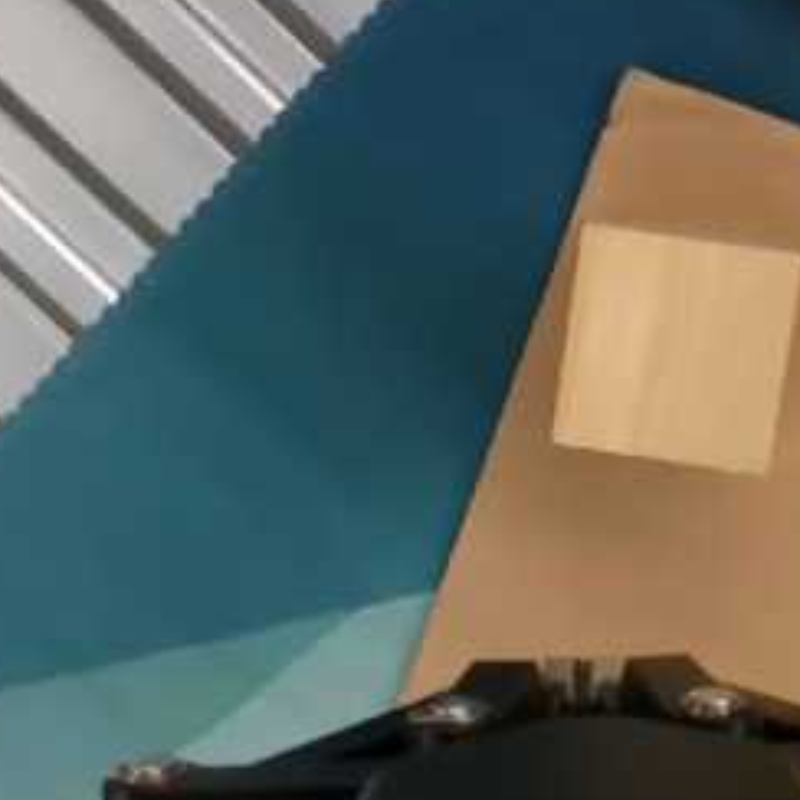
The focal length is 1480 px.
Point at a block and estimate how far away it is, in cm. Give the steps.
Pixel: (686, 303)
Edge pixels: (660, 458), (694, 237)
Span in the image = √((694 − 660)² + (458 − 237)²) = 224 px
Physical span ≈ 6.0 cm
Depth = focal length × physical span / span in the image = 1480 × 6.0 / 224 = 39.6 cm
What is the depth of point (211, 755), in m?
0.479
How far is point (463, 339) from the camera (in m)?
0.461
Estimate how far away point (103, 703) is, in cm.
47.9
